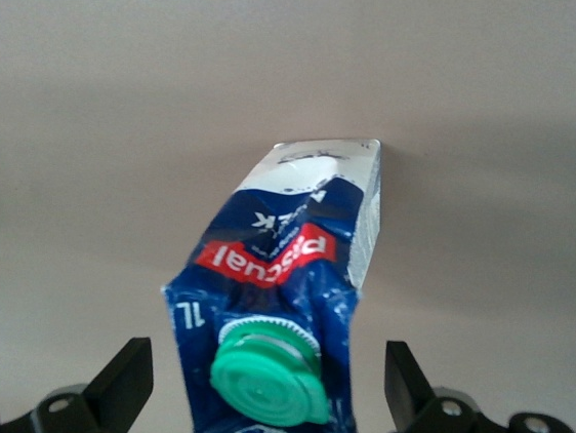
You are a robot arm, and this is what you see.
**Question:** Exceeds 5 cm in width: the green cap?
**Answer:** nope

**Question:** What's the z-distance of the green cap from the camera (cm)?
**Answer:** 10.7 cm

